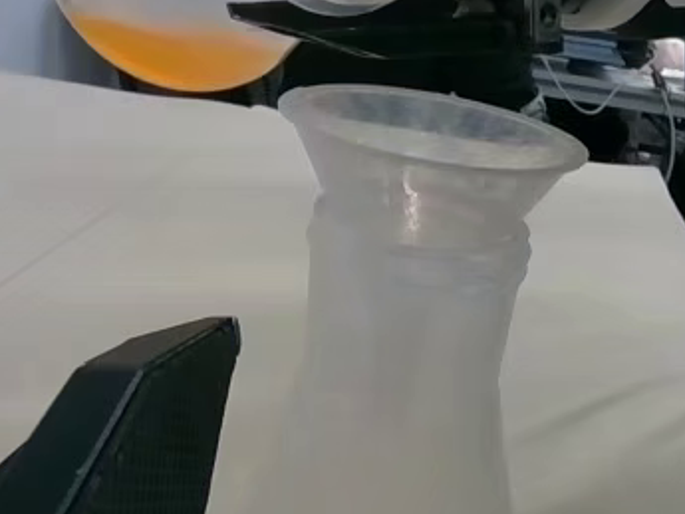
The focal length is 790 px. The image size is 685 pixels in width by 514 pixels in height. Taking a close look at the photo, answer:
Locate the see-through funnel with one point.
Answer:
[427, 147]

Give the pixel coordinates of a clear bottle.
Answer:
[396,477]

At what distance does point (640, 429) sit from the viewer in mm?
336

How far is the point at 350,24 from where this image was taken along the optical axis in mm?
200

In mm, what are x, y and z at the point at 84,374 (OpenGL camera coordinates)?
(-25, -12, -81)

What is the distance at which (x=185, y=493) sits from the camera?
0.082 m

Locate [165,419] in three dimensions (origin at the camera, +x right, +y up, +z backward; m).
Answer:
(-0.017, -0.016, -0.078)

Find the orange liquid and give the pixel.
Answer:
[177, 44]

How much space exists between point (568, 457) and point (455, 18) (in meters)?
0.191

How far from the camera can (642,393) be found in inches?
14.37

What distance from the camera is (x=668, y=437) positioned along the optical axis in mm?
331

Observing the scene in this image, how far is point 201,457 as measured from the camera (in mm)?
87

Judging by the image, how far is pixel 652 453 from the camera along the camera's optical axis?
1.045 ft

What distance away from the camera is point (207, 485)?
9.1 cm
